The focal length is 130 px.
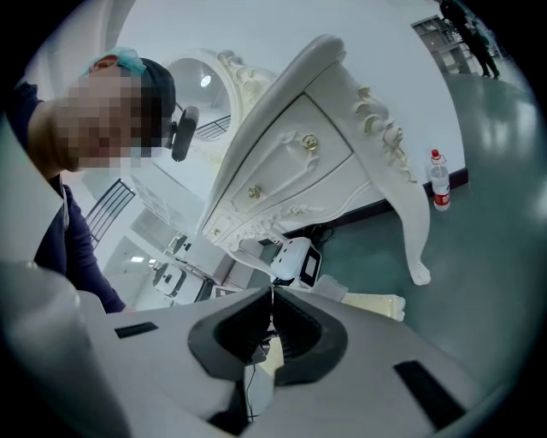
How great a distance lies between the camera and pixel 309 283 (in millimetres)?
728

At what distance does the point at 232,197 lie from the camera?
0.371 m

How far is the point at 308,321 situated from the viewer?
2.56 inches

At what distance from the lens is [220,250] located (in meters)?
1.279

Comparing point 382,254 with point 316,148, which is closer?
point 316,148

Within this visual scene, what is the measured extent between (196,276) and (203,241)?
57.32 inches

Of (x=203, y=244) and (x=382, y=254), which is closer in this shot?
(x=382, y=254)

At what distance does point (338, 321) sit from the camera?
0.058 m

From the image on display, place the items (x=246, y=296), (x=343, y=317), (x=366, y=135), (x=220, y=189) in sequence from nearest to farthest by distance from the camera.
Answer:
1. (x=343, y=317)
2. (x=246, y=296)
3. (x=366, y=135)
4. (x=220, y=189)

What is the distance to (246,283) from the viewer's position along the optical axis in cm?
138.9

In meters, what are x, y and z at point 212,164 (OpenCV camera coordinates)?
(-0.418, -0.403, 0.794)

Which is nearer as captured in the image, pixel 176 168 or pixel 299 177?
pixel 299 177

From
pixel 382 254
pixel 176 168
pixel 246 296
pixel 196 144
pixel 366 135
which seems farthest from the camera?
pixel 176 168

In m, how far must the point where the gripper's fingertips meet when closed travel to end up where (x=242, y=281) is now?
1.435

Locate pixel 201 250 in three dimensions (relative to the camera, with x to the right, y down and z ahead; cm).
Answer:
(-72.9, 27.0, 119.5)

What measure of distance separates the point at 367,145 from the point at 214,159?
0.863 metres

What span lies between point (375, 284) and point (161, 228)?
14.739 ft

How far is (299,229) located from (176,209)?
4.167 feet

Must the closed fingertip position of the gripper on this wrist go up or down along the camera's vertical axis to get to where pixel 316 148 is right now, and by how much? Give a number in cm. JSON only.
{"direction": "up", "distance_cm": 16.9}

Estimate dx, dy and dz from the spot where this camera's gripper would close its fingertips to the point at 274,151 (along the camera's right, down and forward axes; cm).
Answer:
(0.9, -17.1, 9.0)

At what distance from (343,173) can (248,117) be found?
0.577 feet

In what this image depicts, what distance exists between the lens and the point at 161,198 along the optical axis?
1117 mm

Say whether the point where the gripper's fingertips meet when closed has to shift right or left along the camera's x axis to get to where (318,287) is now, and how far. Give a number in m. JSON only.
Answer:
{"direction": "right", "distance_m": 0.090}

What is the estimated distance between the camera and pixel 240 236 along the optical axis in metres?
0.577

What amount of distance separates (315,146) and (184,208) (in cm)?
147.9

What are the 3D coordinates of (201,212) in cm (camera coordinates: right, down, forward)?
(-80.2, -12.1, 132.7)

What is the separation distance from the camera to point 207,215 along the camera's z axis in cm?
50.8
